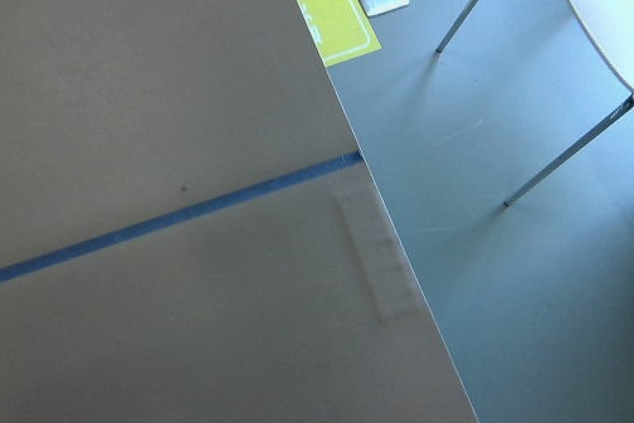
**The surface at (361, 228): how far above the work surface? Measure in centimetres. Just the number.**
0.0

